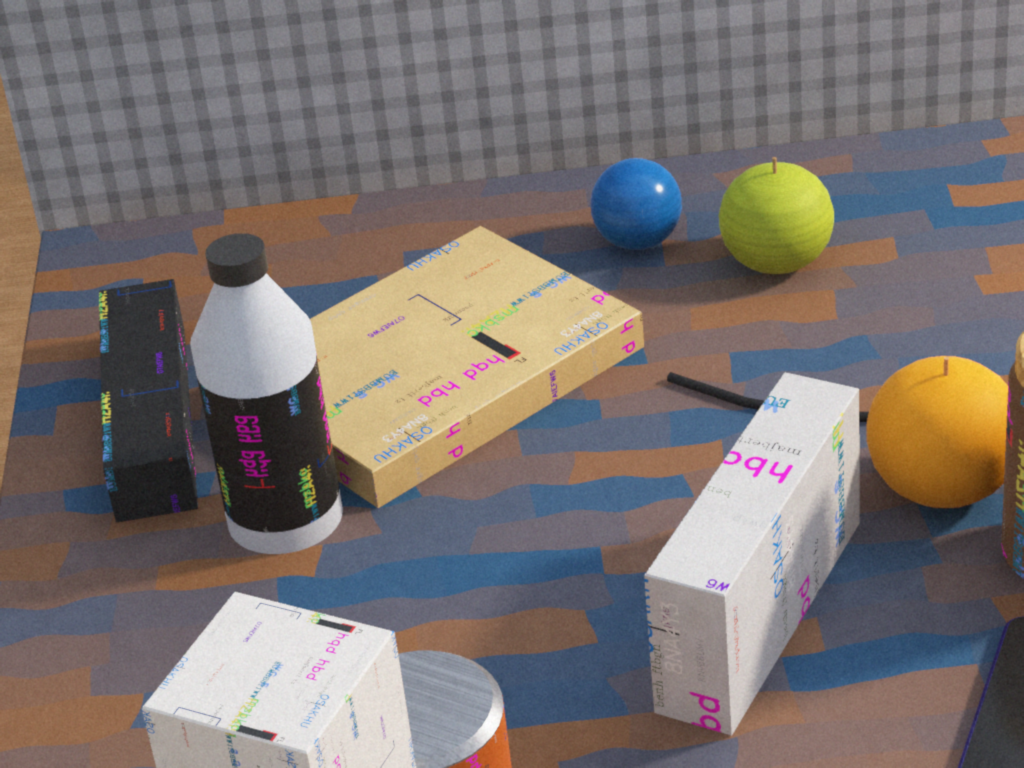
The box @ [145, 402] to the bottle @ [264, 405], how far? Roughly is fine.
14 cm
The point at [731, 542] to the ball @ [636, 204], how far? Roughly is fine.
38 cm
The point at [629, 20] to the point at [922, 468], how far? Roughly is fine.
46 cm
